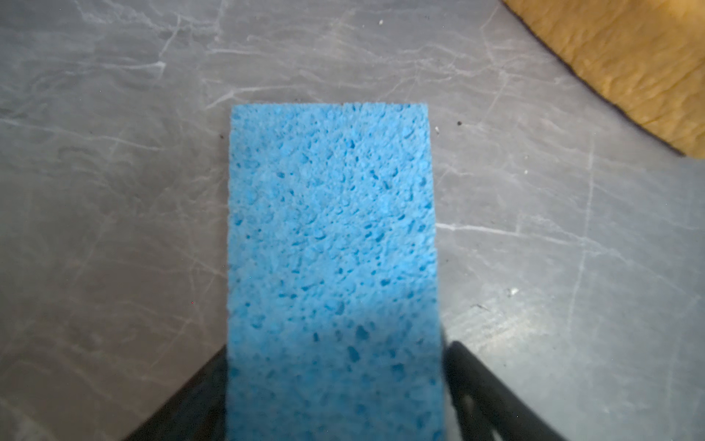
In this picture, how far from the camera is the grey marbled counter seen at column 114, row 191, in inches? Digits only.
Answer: 4.2
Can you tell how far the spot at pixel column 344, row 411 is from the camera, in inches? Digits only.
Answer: 3.2
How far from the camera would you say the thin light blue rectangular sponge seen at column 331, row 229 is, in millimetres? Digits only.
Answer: 88
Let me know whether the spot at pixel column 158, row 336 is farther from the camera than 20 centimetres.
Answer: no
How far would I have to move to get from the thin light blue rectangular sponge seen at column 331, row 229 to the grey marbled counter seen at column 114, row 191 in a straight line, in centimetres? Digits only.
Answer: 9.6
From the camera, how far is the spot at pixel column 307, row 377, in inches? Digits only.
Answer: 3.2
